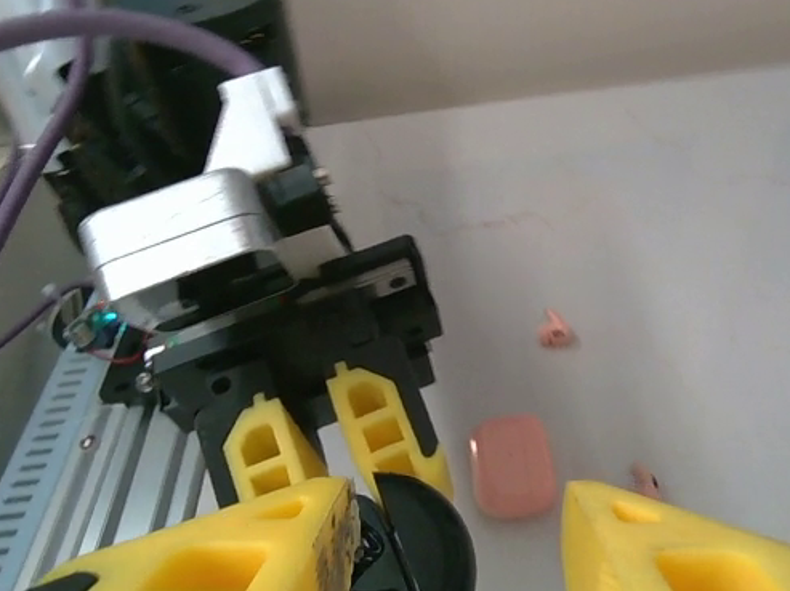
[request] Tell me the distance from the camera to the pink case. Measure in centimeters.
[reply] 34.6
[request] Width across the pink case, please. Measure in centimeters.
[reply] 4.4
